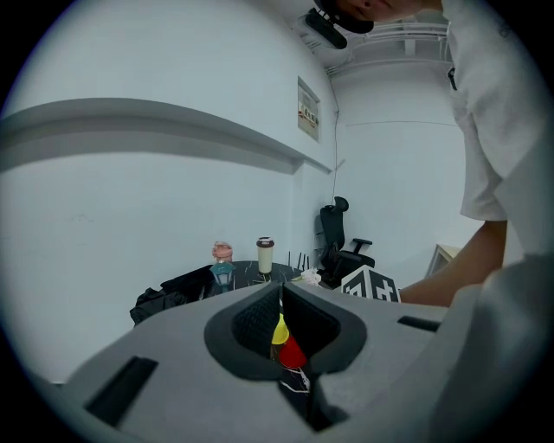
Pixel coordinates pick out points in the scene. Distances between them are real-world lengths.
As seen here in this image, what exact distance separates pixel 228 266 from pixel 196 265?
1.226ft

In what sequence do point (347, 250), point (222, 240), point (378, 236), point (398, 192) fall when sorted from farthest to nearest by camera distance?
point (347, 250) → point (378, 236) → point (398, 192) → point (222, 240)

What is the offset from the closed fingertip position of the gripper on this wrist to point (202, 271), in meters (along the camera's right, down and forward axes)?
(-0.396, 0.219, 0.469)

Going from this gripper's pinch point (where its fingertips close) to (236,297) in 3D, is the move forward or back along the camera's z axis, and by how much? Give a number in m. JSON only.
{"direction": "back", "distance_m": 0.033}

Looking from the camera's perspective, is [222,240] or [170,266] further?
[222,240]

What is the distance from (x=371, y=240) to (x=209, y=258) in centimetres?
171.5

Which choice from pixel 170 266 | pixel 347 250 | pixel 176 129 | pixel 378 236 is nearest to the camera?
pixel 176 129

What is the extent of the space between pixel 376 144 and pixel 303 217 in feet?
4.261

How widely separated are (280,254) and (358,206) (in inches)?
44.53

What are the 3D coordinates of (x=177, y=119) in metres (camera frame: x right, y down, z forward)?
(-0.467, -0.448, 0.417)

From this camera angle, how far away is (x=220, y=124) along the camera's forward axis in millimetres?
526

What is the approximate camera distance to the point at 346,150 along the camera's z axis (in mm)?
1478

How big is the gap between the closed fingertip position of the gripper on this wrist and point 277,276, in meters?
0.595

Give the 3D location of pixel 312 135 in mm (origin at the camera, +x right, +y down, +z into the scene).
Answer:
(322, -818, 1147)

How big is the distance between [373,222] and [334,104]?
1732 millimetres

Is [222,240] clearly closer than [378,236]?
Yes

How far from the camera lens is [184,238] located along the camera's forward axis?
57.5 centimetres

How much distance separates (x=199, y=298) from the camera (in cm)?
43.3

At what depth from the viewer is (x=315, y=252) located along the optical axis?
5.250 feet

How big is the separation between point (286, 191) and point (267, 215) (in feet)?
0.981

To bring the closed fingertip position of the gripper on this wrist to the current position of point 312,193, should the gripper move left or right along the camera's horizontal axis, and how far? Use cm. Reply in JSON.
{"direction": "right", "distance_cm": 33.1}

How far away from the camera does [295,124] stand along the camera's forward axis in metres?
0.879

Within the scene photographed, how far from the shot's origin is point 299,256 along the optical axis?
1.297 m

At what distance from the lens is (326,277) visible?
1497mm

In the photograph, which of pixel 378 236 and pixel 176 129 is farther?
pixel 378 236

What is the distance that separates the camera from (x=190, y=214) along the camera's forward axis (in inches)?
22.94

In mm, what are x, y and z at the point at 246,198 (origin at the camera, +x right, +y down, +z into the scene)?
(-220, -128, 843)
